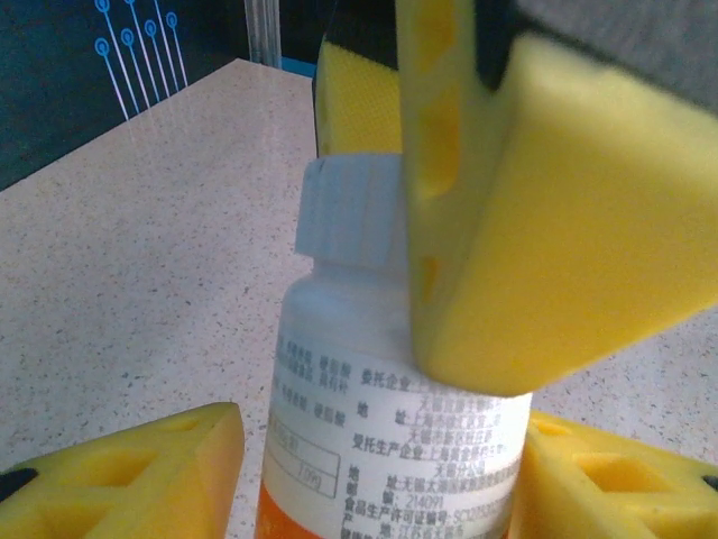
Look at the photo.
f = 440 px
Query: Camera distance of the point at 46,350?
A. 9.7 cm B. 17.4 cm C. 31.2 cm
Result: C. 31.2 cm
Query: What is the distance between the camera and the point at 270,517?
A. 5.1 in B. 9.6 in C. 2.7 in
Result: C. 2.7 in
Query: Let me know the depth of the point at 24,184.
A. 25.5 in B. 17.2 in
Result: B. 17.2 in
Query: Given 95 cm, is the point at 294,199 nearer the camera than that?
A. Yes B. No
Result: A. Yes
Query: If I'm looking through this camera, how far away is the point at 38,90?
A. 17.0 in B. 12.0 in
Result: A. 17.0 in
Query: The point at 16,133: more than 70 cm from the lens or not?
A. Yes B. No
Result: B. No
